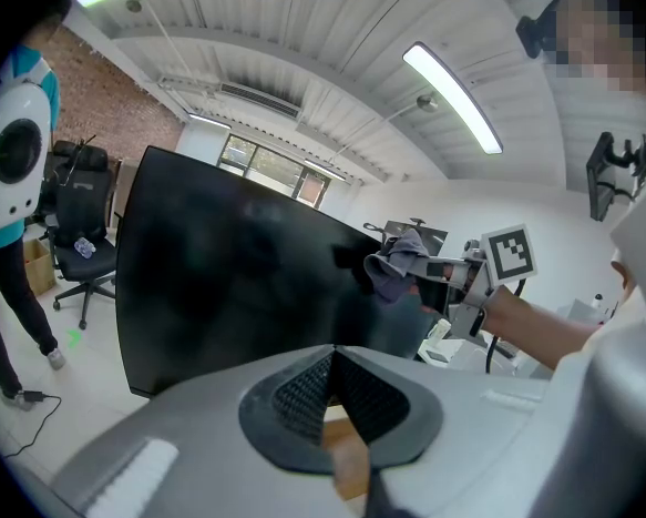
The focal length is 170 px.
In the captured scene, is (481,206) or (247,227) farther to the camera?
(481,206)

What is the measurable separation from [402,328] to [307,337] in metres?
0.21

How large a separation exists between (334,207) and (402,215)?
8.956ft

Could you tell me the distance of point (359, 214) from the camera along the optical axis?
4.50 m

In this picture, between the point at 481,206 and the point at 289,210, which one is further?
the point at 481,206

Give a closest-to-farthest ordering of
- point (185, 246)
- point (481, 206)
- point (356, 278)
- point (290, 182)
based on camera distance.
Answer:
1. point (185, 246)
2. point (356, 278)
3. point (481, 206)
4. point (290, 182)

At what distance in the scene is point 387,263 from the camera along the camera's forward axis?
0.22m

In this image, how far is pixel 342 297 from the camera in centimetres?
24.4

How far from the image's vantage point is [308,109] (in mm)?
2378

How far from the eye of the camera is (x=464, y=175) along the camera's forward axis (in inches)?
75.77

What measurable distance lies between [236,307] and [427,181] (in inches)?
137.63

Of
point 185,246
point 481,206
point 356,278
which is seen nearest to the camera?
point 185,246

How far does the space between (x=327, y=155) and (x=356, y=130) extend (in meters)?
1.87

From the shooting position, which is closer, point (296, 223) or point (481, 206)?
point (296, 223)

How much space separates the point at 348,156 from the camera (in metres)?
3.46

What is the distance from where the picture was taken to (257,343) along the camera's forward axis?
0.21 metres

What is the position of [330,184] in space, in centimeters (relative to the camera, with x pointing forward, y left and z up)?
(514.2, -23.6, 239.0)

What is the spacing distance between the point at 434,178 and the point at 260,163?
4705 mm

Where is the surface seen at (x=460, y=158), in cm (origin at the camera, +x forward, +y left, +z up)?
(178.3, -195.8, 148.3)

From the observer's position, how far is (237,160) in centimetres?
445.8

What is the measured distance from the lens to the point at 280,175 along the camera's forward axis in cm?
491.3

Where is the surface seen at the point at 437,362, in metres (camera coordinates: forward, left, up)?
(0.723, -0.630, -0.573)

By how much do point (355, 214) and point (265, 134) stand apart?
3514 mm
